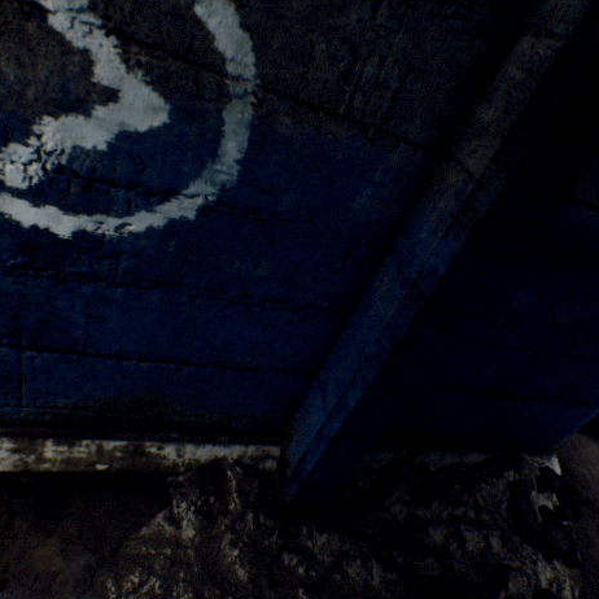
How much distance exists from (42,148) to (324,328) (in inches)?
39.1

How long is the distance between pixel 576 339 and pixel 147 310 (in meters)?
1.78

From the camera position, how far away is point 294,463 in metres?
1.78

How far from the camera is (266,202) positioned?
114 cm

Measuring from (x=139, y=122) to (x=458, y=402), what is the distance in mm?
1798

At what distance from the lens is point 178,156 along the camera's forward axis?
3.36 feet

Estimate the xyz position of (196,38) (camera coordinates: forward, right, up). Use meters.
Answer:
(0.86, -0.22, 0.56)

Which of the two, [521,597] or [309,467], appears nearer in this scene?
[309,467]

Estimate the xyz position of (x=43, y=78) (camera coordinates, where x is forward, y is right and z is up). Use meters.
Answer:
(0.87, -0.54, 0.47)

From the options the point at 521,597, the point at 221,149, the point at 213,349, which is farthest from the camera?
the point at 521,597

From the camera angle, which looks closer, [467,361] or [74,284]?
[74,284]

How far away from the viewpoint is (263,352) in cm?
156

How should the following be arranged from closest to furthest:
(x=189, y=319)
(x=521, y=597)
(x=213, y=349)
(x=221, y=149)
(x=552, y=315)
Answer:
1. (x=221, y=149)
2. (x=189, y=319)
3. (x=213, y=349)
4. (x=552, y=315)
5. (x=521, y=597)

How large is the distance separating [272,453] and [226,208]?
126 centimetres

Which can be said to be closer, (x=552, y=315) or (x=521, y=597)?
(x=552, y=315)

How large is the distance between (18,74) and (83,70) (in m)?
0.13

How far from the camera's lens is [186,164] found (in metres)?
1.04

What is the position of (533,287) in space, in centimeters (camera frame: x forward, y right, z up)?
(154, 89, 5)

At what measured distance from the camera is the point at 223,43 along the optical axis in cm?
87

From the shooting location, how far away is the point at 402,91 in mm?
984

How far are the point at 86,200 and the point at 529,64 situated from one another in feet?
3.62

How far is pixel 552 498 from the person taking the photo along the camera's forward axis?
2.36 m

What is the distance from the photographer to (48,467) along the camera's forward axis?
5.53 feet
